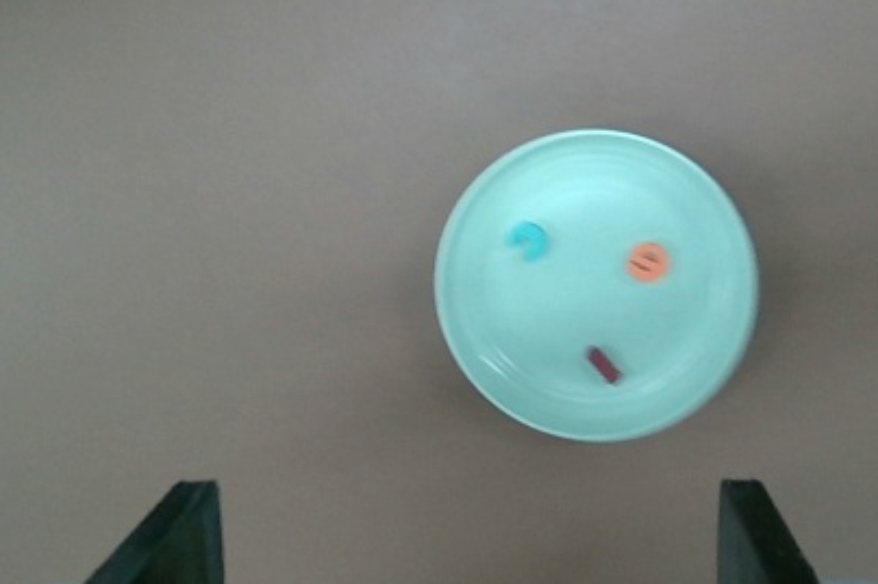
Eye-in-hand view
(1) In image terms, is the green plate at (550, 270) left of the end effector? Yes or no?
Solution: no
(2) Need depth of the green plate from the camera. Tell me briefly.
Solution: Somewhere near 21.3 inches.
